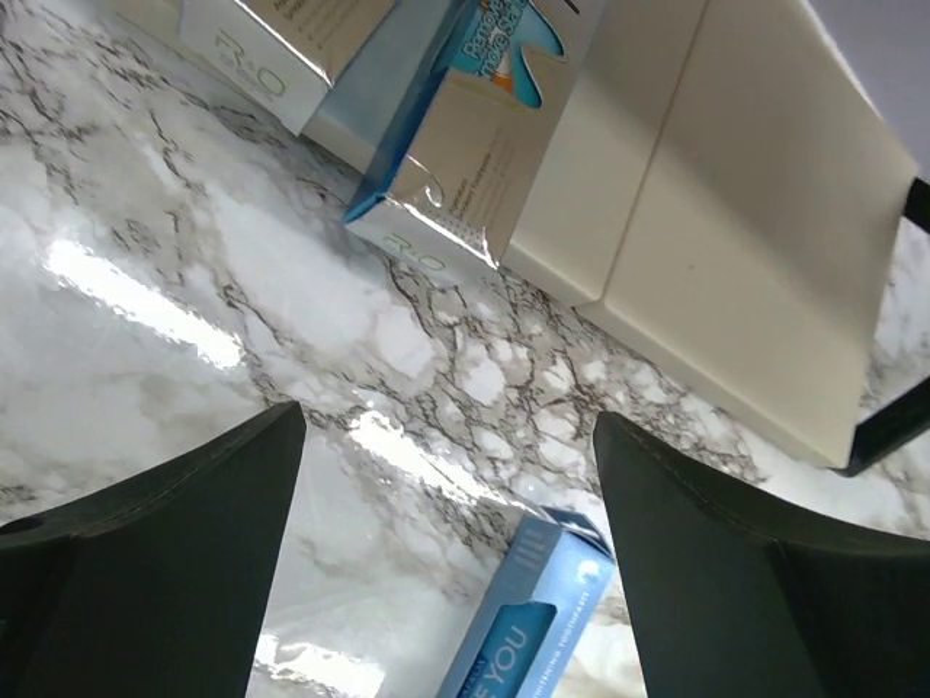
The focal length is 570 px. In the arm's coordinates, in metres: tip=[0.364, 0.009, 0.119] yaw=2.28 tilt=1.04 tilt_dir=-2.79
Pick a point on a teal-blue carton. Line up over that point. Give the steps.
Teal-blue carton: at (547, 588)
Spot straight below the gripper: (327, 414)
Error right in the picture ~ 0.084 m
Error up in the picture ~ -0.074 m
Picture right, in the arm's axes = (cos(yaw), sin(yaw)) = (cos(2.28), sin(2.28)) = (-0.651, 0.759)
Picture up, in the arm's axes = (-sin(yaw), cos(yaw)) = (-0.759, -0.651)
Move = error right * picture right + error up * picture up = 0.084 * (-0.651, 0.759) + (-0.074) * (-0.759, -0.651) = (0.001, 0.112) m
Goal = tip + move = (0.364, 0.009) + (0.001, 0.112) = (0.365, 0.121) m
Distance to move = sqrt(0.001**2 + 0.112**2) = 0.112 m
Lined up to begin with (within 0.02 m)? 0.112 >= 0.02, so no
